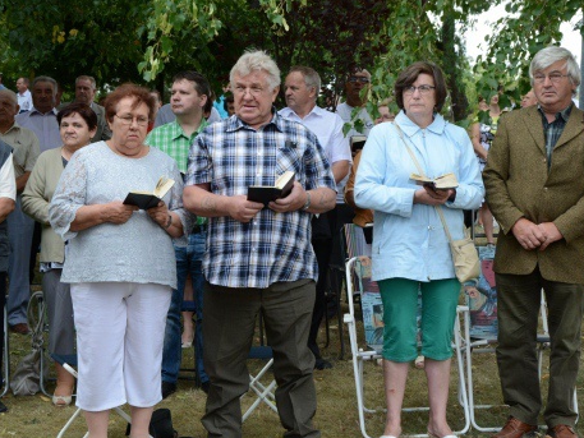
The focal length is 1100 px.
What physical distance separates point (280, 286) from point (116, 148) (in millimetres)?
1117

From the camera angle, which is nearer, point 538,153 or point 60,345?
point 538,153

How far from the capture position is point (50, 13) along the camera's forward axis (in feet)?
39.0

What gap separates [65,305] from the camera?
7166mm

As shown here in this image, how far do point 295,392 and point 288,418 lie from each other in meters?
0.15

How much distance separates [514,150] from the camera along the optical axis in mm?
6070

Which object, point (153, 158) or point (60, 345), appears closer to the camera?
point (153, 158)

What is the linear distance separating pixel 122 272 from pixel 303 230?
96cm

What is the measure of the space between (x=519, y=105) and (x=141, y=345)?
337 centimetres

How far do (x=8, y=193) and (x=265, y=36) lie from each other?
7.13 meters

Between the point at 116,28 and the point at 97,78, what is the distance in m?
0.99

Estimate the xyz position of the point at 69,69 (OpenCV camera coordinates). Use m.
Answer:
(-2.94, -1.97, 14.57)

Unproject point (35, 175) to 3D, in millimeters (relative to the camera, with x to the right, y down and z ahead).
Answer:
(-1712, -290, 7353)

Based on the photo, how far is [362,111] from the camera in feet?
30.1

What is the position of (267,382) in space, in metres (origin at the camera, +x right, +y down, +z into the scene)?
(-0.17, 1.13, 7.60)

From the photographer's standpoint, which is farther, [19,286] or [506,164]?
[19,286]

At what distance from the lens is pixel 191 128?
7248 mm

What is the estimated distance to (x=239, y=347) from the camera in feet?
19.1

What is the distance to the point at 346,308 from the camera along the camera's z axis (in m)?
10.0

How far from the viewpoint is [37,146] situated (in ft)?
27.7

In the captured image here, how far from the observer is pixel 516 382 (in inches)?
241
